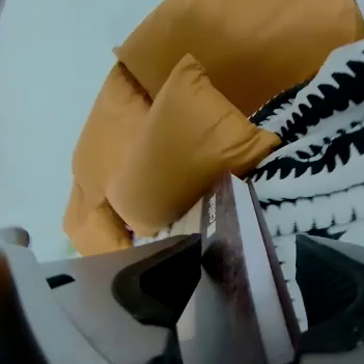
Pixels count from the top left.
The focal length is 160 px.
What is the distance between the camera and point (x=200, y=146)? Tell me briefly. Estimated at 7.1 inches.
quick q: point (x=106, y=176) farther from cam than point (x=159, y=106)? yep
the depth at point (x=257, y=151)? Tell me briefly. Close to 6.5 inches.
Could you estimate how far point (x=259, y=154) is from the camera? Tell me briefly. Maybe 6.6 inches.
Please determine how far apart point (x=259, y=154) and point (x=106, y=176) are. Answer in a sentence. They're about 15.7 inches apart.
